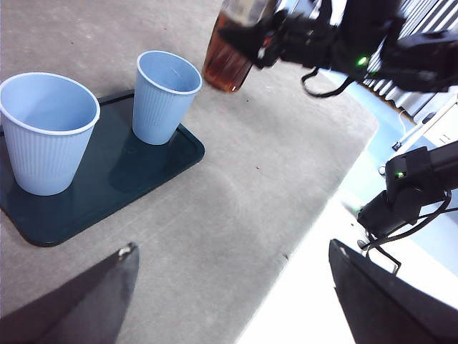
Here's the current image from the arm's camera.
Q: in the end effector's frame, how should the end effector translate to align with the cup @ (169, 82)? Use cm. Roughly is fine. left by 9; up by 3
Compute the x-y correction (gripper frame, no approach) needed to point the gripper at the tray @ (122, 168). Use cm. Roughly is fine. left by 15; down by 7
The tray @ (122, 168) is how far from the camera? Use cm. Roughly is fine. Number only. 42
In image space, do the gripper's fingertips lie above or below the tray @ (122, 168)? below
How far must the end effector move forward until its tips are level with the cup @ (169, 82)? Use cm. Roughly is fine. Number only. 37
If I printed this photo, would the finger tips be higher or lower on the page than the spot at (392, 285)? higher
